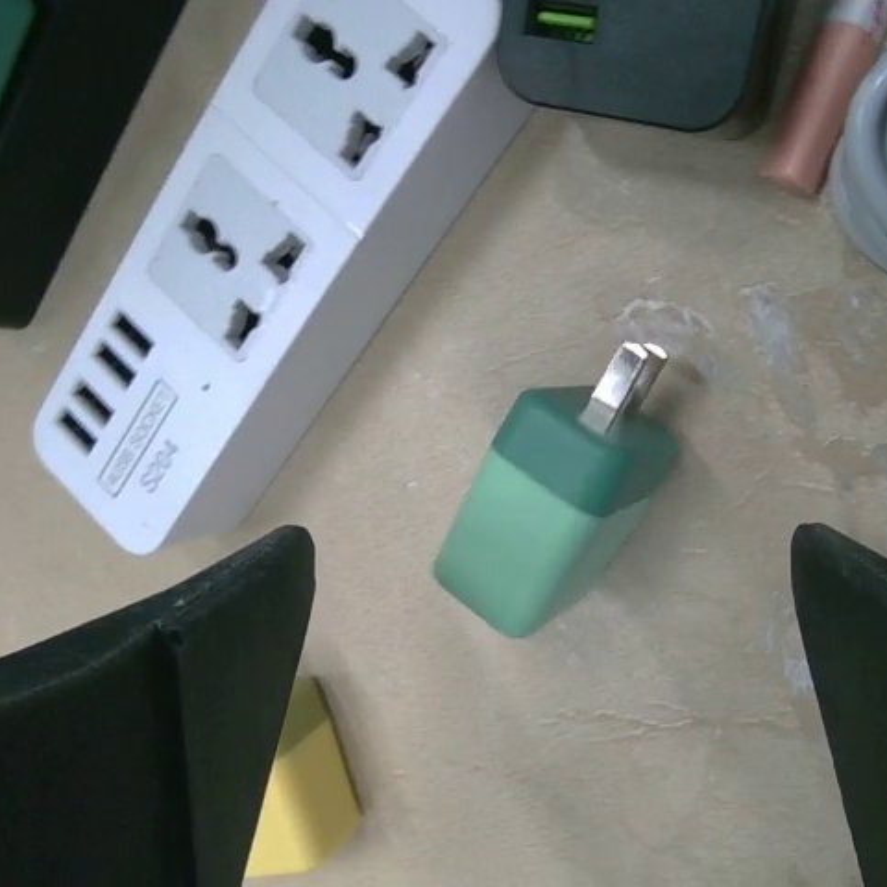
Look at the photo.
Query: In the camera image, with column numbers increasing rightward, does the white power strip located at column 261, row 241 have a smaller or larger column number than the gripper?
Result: smaller
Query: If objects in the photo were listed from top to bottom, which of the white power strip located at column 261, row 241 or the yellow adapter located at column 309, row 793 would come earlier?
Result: the white power strip
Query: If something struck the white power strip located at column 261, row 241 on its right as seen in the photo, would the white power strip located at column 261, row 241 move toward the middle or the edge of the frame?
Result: the edge
